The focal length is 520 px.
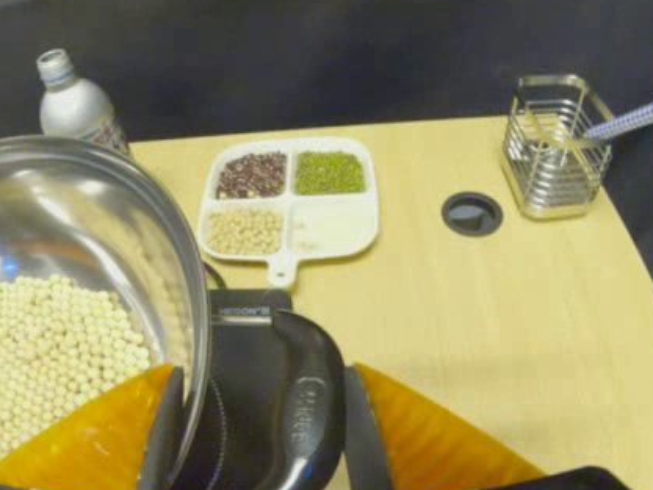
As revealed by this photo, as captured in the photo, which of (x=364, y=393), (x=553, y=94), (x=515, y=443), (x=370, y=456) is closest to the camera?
(x=370, y=456)

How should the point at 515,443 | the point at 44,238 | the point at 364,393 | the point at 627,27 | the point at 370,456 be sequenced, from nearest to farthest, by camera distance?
1. the point at 370,456
2. the point at 364,393
3. the point at 44,238
4. the point at 515,443
5. the point at 627,27

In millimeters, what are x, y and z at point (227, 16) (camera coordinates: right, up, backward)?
(-112, 307, -535)

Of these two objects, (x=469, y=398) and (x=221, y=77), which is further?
(x=221, y=77)

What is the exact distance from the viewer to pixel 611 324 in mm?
335

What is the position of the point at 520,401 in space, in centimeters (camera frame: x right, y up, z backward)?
(13.1, -12.1, -30.7)

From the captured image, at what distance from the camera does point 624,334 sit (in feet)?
1.08

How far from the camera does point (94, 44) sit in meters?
0.55

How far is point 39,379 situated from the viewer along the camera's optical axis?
203 mm

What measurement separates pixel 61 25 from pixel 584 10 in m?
0.67

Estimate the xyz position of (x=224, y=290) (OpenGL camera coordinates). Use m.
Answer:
(-0.068, -0.036, -0.338)

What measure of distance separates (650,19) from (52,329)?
0.74m

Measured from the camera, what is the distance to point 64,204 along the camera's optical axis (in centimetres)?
22.7

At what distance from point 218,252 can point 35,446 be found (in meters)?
0.32

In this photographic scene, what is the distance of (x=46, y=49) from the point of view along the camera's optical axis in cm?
54.5

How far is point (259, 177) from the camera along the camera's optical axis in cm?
47.5

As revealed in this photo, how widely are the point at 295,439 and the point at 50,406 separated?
0.445ft

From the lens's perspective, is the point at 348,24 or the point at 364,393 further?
the point at 348,24

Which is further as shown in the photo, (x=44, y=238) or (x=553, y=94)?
(x=553, y=94)

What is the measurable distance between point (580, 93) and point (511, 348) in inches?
9.90

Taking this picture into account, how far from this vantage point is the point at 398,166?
482mm

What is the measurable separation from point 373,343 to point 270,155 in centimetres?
24.8

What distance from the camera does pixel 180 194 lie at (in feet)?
1.58
